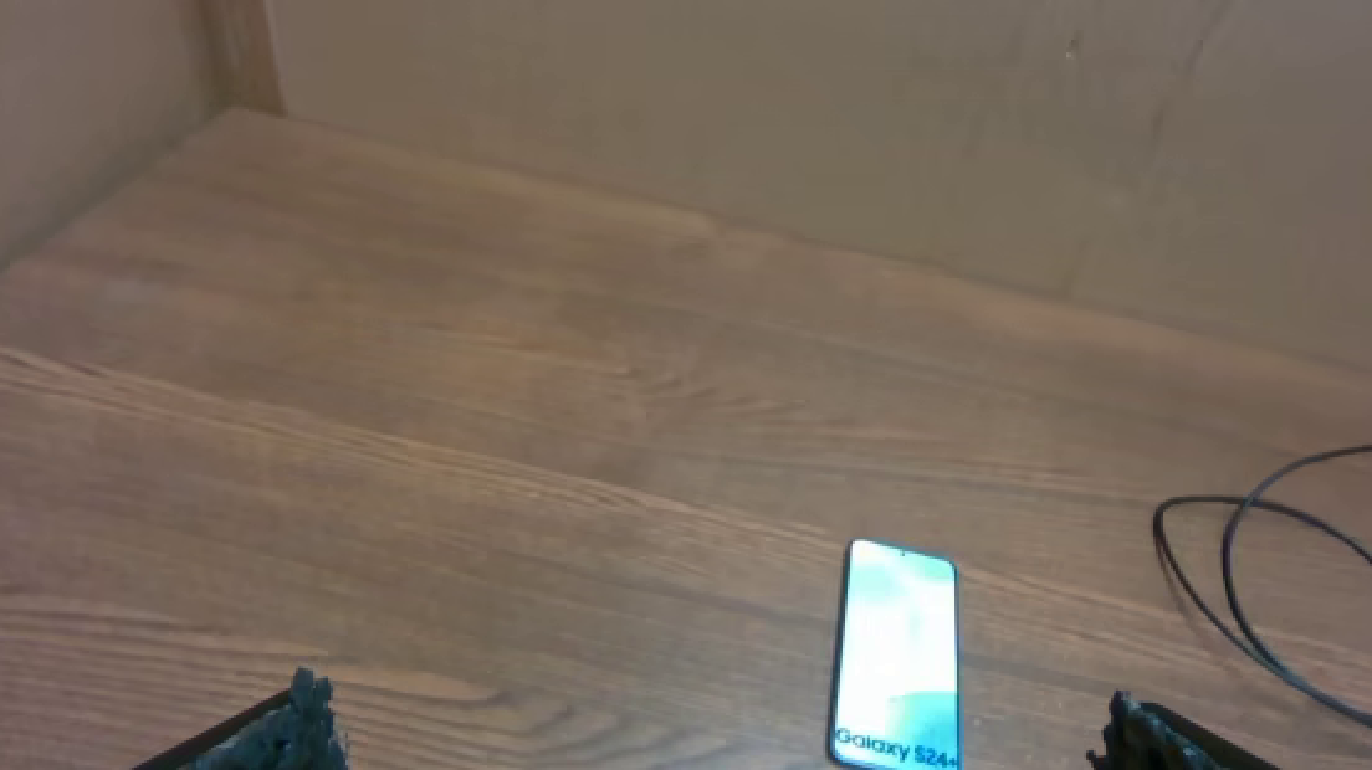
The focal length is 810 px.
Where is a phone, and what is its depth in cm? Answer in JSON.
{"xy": [893, 694], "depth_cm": 47.6}
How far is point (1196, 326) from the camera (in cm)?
83.2
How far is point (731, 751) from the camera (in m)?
0.442
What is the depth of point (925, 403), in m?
0.673
